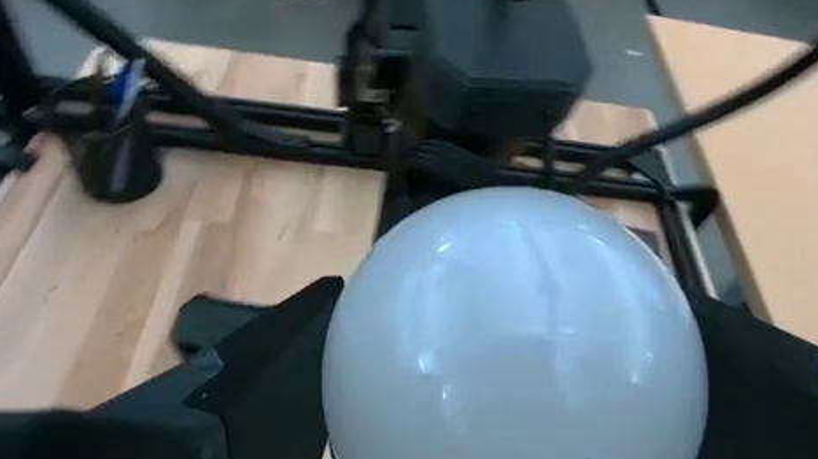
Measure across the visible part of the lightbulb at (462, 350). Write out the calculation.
Real size: about 5.5 cm
Edge pixels: (326, 350), (701, 350)
Apparent size = 701 - 326 = 375 px
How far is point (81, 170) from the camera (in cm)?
54.3
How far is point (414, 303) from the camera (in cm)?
8.1
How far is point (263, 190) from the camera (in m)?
0.60
